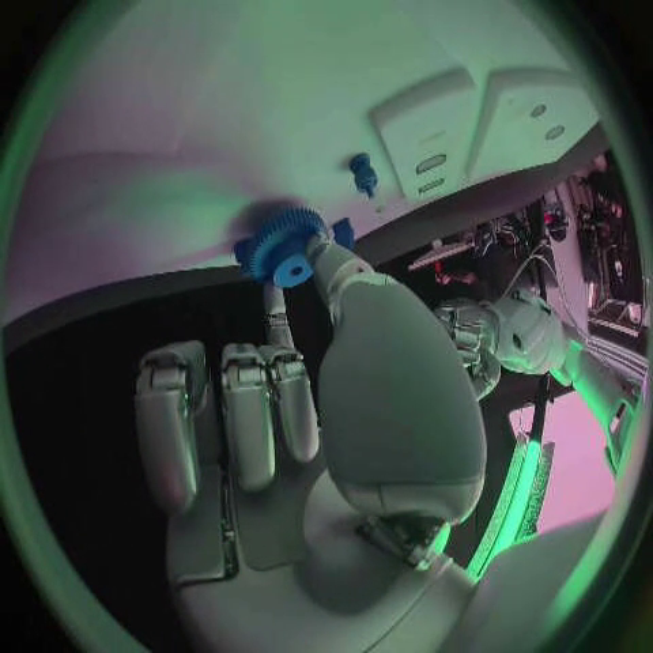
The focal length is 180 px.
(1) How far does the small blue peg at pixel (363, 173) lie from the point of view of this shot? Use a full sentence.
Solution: From the lens, the small blue peg at pixel (363, 173) is about 9.4 centimeters away.
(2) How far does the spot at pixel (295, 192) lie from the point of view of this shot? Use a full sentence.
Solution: From the lens, the spot at pixel (295, 192) is about 10.8 centimeters away.
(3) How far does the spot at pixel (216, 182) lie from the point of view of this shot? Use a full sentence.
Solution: From the lens, the spot at pixel (216, 182) is about 7.2 centimeters away.
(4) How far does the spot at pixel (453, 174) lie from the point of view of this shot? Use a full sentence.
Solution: From the lens, the spot at pixel (453, 174) is about 11.4 centimeters away.
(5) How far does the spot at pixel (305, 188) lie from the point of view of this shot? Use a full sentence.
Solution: From the lens, the spot at pixel (305, 188) is about 10.8 centimeters away.
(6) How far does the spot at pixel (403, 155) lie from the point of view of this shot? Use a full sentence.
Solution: From the lens, the spot at pixel (403, 155) is about 8.6 centimeters away.
